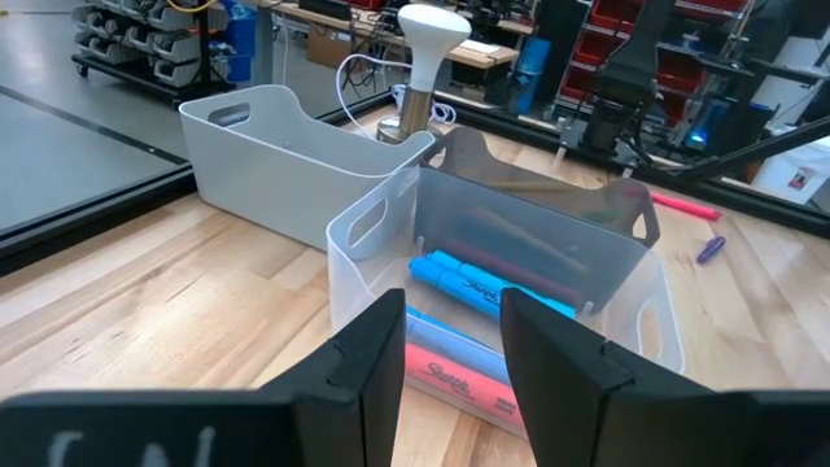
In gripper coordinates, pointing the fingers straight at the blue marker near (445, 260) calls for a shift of 1.0 cm right and 7.7 cm down.
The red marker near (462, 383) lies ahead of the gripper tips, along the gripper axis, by 9.8 cm.
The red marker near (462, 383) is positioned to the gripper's right.
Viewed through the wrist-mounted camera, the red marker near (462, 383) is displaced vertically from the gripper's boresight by 10.3 cm down.
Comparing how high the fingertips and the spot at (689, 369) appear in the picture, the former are higher.
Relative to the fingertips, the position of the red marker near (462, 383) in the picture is lower.
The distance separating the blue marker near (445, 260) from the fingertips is 22.8 cm.
